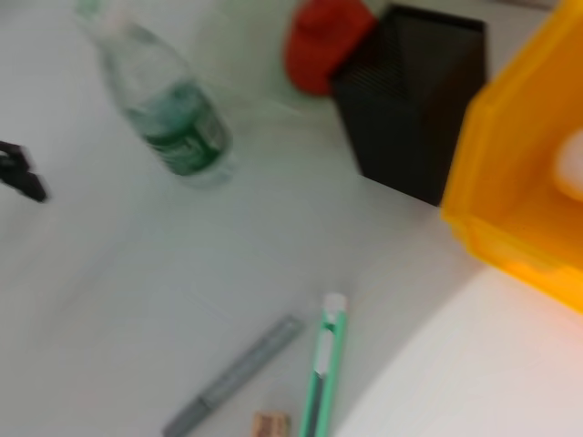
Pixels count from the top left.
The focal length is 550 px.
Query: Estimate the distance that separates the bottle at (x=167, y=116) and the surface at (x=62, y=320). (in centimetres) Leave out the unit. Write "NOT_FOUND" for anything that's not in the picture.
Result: 19.3
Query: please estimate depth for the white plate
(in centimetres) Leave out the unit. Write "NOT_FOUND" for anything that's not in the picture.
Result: NOT_FOUND
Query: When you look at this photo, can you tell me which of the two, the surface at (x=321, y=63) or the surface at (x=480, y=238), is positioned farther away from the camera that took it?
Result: surface at (x=321, y=63)
